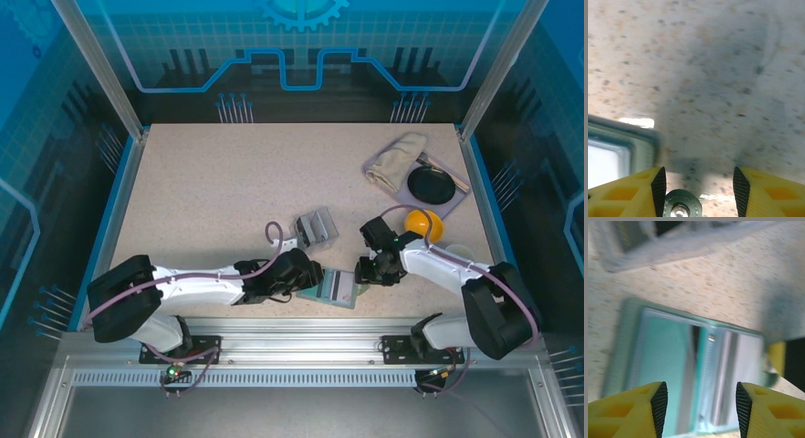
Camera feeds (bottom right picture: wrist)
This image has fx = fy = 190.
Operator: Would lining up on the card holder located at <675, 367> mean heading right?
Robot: no
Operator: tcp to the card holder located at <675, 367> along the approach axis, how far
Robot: Still 0.046 metres.
